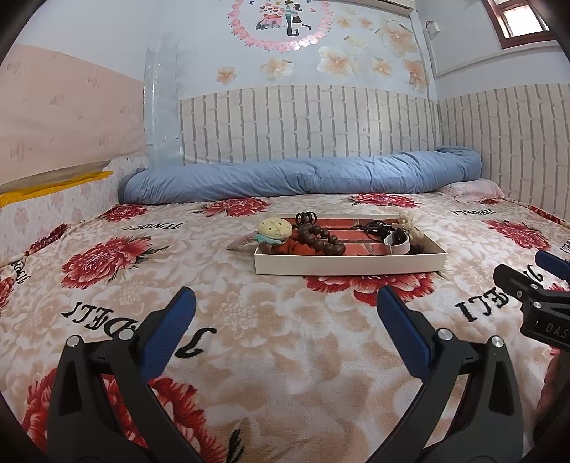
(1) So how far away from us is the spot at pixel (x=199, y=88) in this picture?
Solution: Roughly 114.6cm
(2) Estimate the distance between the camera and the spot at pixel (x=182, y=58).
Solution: Roughly 105.5cm
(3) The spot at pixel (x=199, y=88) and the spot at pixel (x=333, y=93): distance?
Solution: Roughly 86.3cm
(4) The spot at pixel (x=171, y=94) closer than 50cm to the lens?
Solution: No
